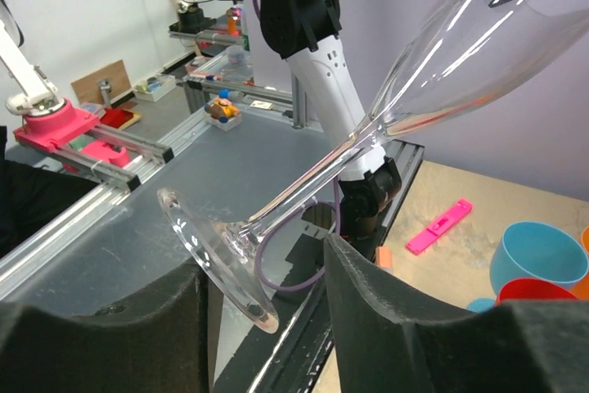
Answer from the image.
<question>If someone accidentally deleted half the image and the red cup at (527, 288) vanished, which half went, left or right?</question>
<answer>right</answer>
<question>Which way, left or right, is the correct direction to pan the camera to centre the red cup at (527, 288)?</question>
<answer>right</answer>
